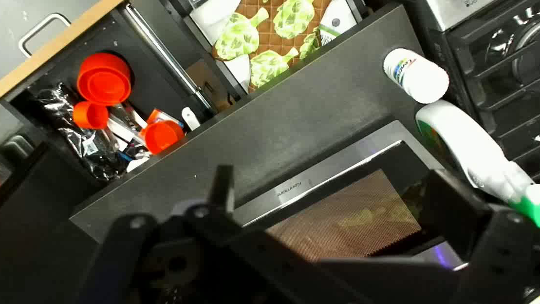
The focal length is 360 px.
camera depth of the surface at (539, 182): 649 millimetres
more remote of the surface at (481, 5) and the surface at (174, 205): The surface at (174, 205)
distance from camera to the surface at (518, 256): 91 millimetres
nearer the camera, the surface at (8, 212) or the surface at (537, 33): The surface at (537, 33)
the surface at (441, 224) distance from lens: 147 millimetres
